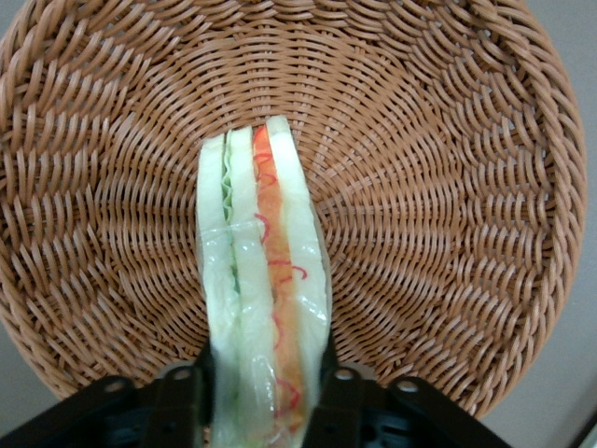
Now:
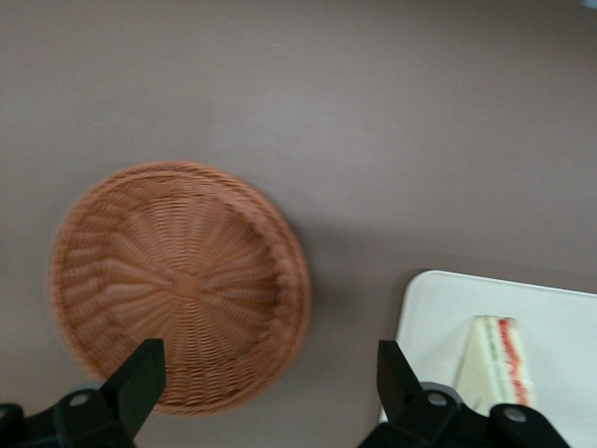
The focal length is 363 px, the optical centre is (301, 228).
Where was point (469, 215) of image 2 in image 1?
out of view
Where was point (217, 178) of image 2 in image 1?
out of view
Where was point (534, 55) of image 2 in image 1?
out of view
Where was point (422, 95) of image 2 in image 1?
out of view
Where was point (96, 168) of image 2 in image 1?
out of view
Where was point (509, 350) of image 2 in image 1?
out of view
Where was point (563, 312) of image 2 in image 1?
out of view
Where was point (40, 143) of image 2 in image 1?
out of view
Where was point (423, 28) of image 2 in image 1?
out of view
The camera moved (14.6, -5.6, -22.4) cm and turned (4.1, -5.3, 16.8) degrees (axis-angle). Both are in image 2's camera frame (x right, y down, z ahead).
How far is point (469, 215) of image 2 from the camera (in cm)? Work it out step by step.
Match in image 1: out of view, so can't triangulate
Estimated depth ≈ 42.9 cm
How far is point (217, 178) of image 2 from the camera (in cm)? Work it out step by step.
Match in image 1: out of view, so can't triangulate
Estimated depth ≈ 37.3 cm
